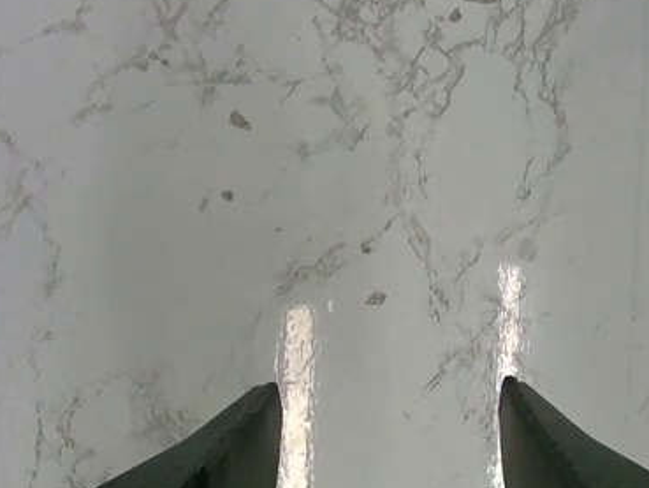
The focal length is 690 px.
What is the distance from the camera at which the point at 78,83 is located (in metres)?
0.298

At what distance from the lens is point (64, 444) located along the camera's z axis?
0.290 m

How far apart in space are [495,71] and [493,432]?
0.630 feet

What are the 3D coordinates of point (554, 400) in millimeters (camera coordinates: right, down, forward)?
(130, 88, 374)

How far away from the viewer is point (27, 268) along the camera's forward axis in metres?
0.288

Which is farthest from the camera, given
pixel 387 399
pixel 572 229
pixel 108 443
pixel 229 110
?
pixel 572 229

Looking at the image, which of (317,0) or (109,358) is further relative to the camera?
(317,0)

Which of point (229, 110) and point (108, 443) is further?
point (229, 110)

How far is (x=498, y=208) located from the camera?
1.193ft

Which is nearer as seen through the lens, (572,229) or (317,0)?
(317,0)

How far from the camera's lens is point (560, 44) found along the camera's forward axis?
1.246 ft

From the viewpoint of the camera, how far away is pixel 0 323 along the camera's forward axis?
28.4cm

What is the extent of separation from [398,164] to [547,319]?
122 millimetres

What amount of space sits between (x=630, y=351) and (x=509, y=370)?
88mm

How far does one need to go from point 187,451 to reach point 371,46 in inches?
10.72

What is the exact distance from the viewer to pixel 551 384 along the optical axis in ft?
1.223

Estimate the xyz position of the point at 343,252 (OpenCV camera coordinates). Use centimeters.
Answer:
(1.0, 0.5, 33.4)

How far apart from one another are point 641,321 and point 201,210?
0.869 feet

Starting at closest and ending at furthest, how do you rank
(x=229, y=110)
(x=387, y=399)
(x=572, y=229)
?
(x=229, y=110) < (x=387, y=399) < (x=572, y=229)

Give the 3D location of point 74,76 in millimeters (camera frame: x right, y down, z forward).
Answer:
(-100, -67, 297)

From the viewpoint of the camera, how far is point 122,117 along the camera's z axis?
303mm

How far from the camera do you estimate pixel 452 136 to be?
1.166 ft

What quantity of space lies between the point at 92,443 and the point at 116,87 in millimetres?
149
